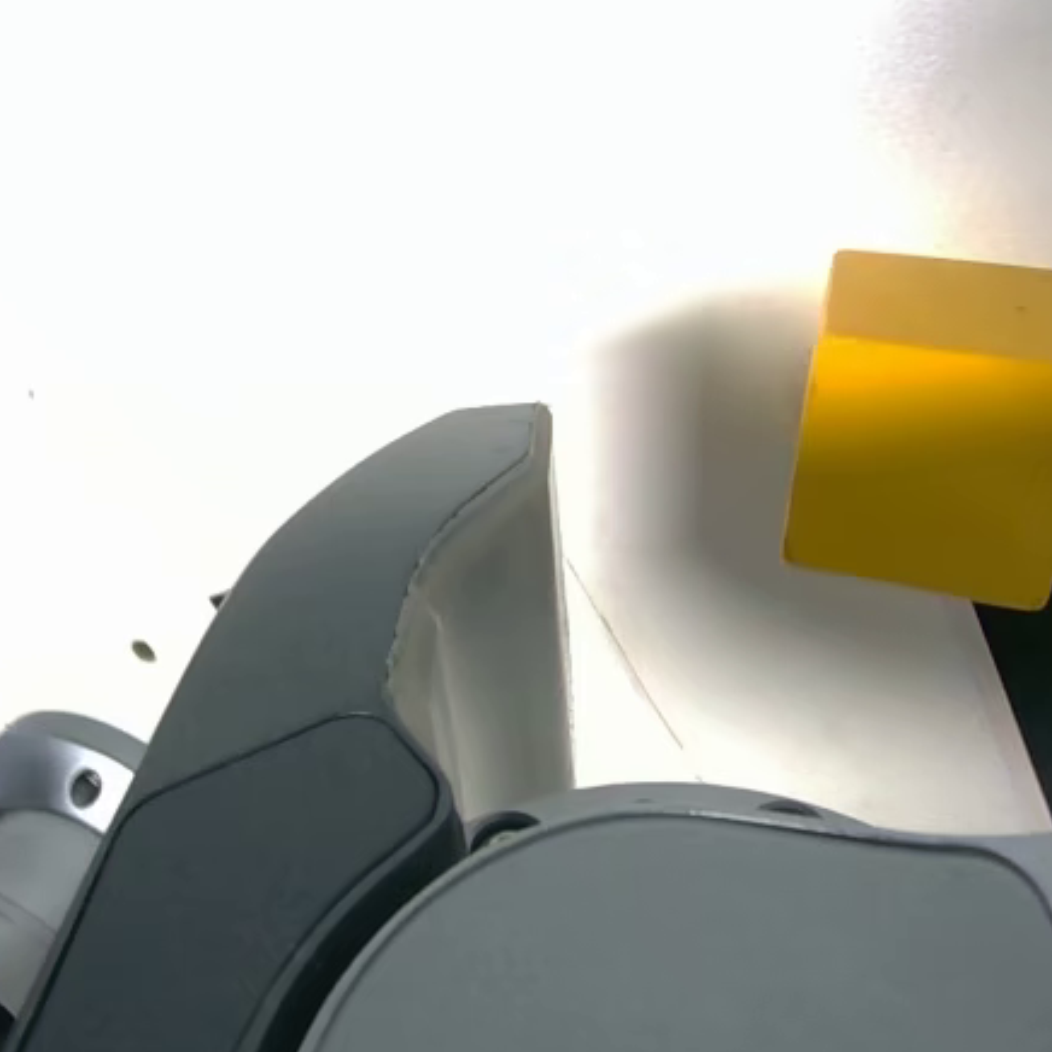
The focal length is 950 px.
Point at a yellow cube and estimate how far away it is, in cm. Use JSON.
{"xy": [963, 389], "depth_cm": 12.9}
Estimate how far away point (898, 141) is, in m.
0.15
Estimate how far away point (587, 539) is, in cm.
21.4
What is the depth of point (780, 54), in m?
0.15
